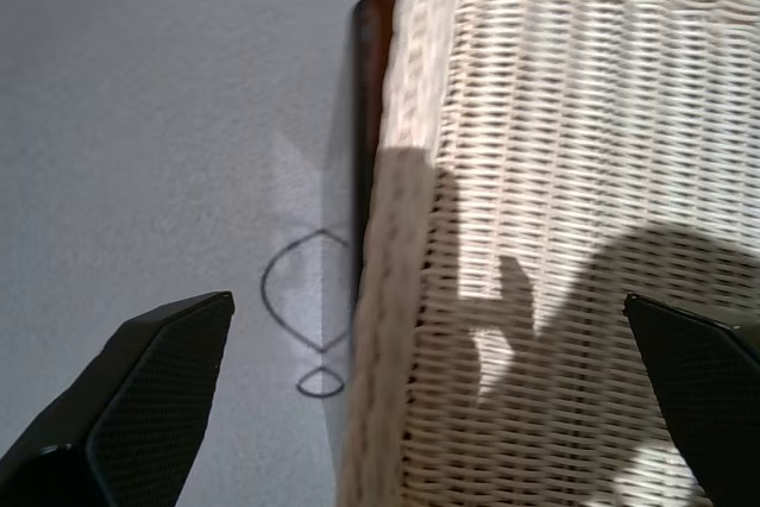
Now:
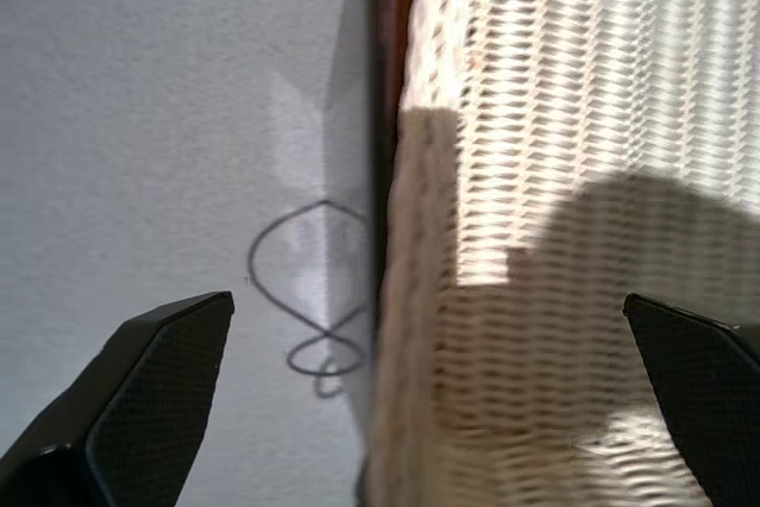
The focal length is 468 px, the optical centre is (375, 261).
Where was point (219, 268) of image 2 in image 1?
hidden
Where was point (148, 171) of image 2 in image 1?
[153, 225]
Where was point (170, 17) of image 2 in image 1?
[181, 81]
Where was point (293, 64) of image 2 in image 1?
[294, 126]
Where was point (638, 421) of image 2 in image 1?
out of view
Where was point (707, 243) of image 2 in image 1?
hidden
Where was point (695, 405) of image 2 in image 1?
on the gripper
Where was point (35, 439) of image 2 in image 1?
on the gripper
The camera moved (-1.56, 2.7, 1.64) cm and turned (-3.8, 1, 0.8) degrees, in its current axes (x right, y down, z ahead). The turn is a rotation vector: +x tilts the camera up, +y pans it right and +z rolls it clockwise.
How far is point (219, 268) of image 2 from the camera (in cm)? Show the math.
Match in image 1: hidden, so can't triangulate
Depth by eye ≈ 54.7 cm
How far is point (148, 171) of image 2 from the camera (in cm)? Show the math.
Match in image 1: (153, 225)
Lens distortion: small
Without the rotation = (153, 225) rotated by (3.8, -1, -0.8) degrees = (141, 196)
Disparity in y = 196 - 171 = 25 px
Pixels from centre = 196 - 261 = -65 px
Depth = (focal length · move down - pixels from centre · move ahead) / disparity = (468 · 2.7 - (-65) · 1.64) / 25 = (1263.6 - (-106.6)) / 25 = 1370.2 / 25 = 54.8 cm
